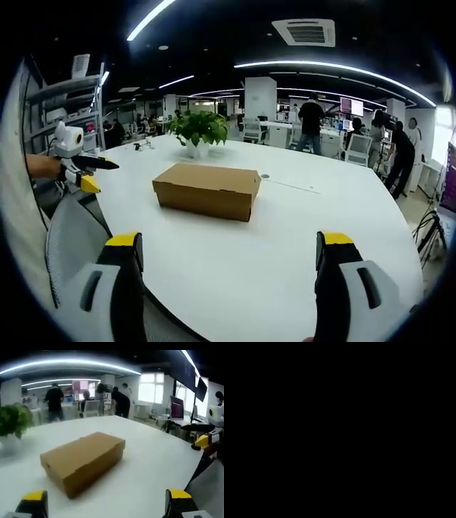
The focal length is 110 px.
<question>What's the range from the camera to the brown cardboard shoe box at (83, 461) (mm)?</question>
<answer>Relative to the camera, the brown cardboard shoe box at (83, 461) sits at a depth of 276 mm.</answer>
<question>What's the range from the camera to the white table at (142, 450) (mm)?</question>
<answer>Relative to the camera, the white table at (142, 450) sits at a depth of 543 mm.</answer>
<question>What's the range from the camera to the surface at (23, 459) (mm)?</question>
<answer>Relative to the camera, the surface at (23, 459) sits at a depth of 375 mm.</answer>
